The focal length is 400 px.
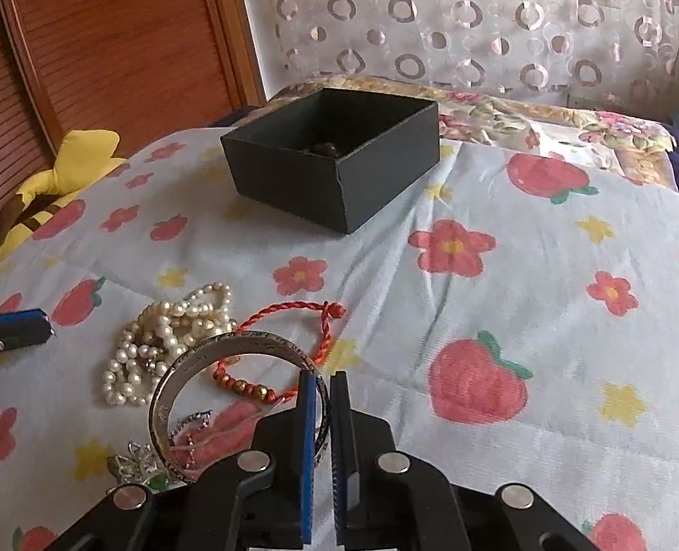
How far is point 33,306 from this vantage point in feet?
0.852

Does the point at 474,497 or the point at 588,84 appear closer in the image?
the point at 474,497

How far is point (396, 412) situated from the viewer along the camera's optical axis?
0.167 m

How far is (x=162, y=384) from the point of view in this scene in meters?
0.123

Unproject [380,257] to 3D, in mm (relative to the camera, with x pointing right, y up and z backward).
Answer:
(26, 11, -246)

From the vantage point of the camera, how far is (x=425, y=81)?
6.206 ft

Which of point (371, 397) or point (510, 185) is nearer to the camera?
point (371, 397)

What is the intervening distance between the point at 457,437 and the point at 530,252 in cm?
13.5

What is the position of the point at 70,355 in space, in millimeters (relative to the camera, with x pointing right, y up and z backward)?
(-177, -52, -214)

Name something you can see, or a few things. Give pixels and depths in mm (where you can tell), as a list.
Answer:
- red cord bracelet [289, 313]
- open black box [334, 162]: 227 mm
- silver bangle [196, 367]

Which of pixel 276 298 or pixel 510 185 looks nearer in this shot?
pixel 276 298

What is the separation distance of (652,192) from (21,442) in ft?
1.691

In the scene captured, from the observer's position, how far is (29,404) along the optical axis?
0.185 meters

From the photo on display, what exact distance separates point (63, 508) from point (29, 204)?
688mm

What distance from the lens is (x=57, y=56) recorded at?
648 mm

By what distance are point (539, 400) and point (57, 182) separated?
0.801 meters

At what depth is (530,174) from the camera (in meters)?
0.302

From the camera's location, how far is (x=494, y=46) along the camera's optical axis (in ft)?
5.294
